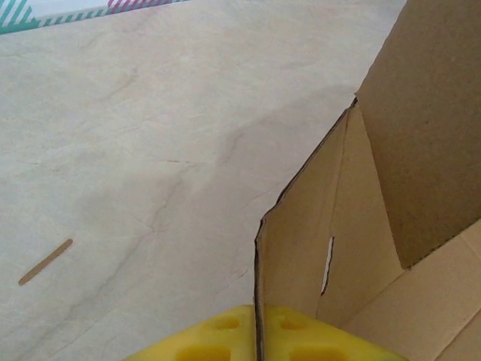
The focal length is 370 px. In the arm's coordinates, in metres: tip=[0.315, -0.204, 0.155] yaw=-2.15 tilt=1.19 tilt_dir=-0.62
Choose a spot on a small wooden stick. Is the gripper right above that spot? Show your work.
Small wooden stick: pixel (34, 271)
Going straight down, the gripper lands: below the image
Offset right in the image ≈ -0.130 m
Offset up in the image ≈ 0.081 m
Image right, in the arm's axes = (cos(yaw), sin(yaw)) = (cos(-2.15), sin(-2.15)) = (-0.547, -0.837)
Image up, in the arm's axes = (-sin(yaw), cos(yaw)) = (0.837, -0.547)
Move = offset right × image right + offset up × image up = -0.130 × (-0.547, -0.837) + 0.081 × (0.837, -0.547) = (0.139, 0.065) m
Target = tip + move = (0.315, -0.204) + (0.139, 0.065) = (0.454, -0.139) m
Length of the move = √(0.139² + 0.065²) = 0.153 m
Lined up (within 0.02 m)? 0.153 ≥ 0.02, so no
